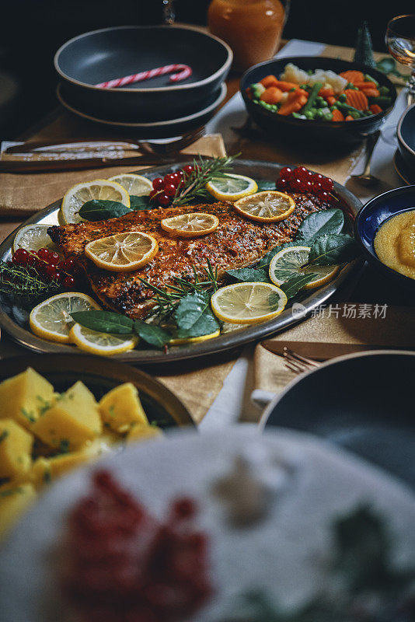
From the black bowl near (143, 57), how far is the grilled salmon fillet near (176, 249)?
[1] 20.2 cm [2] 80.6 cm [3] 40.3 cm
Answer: 3
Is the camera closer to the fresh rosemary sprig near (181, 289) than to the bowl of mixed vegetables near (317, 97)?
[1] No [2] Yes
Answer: 2
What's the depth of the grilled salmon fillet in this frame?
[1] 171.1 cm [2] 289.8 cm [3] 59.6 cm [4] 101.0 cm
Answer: 3
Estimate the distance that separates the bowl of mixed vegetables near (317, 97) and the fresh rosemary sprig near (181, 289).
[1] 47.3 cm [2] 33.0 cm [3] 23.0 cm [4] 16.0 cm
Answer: 2
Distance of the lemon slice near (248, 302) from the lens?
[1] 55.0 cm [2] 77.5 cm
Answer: 1
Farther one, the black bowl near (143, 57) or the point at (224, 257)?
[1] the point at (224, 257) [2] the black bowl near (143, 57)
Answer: 2
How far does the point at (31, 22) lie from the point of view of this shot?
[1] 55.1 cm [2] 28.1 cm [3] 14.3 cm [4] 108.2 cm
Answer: 4
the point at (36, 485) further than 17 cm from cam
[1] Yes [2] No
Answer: 1
